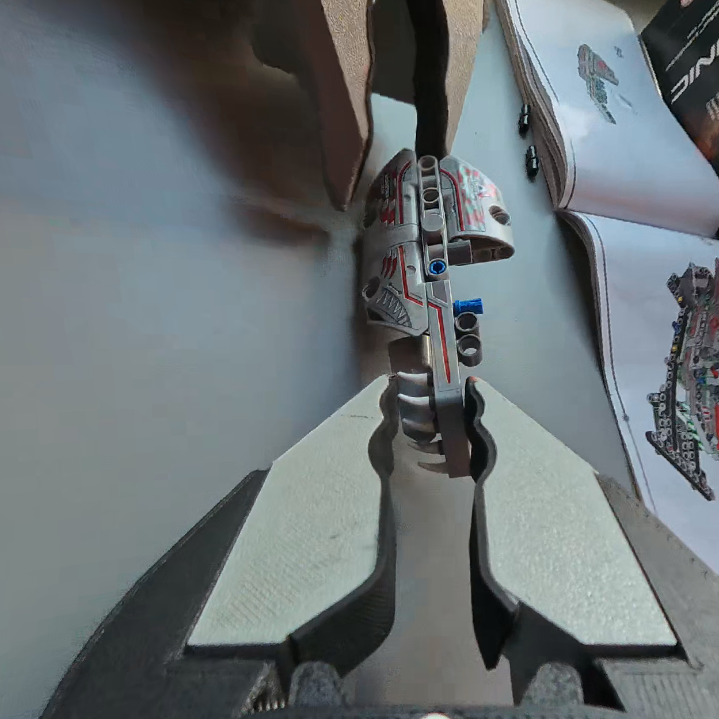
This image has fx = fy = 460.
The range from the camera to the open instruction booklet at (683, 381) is 21.7 centimetres.
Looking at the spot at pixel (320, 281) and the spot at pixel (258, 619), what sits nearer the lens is the spot at pixel (258, 619).
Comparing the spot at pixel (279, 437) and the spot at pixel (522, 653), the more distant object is the spot at pixel (279, 437).
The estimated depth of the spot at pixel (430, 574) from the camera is 14.3 centimetres.
